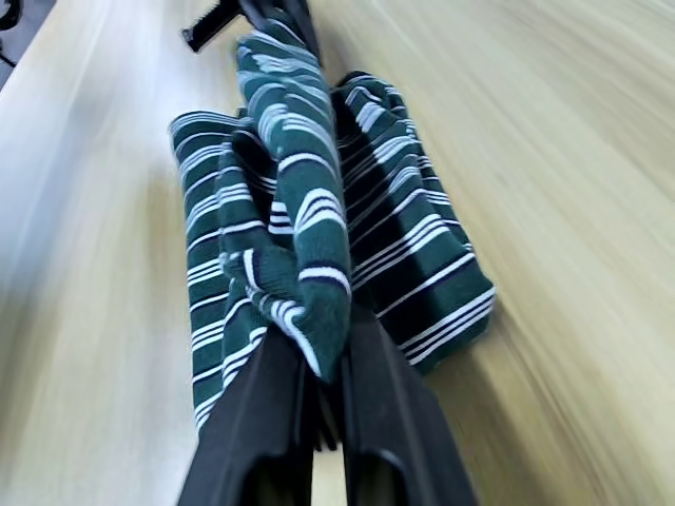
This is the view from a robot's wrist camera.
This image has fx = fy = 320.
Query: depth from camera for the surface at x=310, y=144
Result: about 10.5 cm
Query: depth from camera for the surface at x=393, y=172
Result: about 18.5 cm
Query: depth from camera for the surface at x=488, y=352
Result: about 14.4 cm
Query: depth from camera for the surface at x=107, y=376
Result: about 16.1 cm
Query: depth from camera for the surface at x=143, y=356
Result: about 16.4 cm
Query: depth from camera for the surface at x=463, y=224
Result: about 17.7 cm
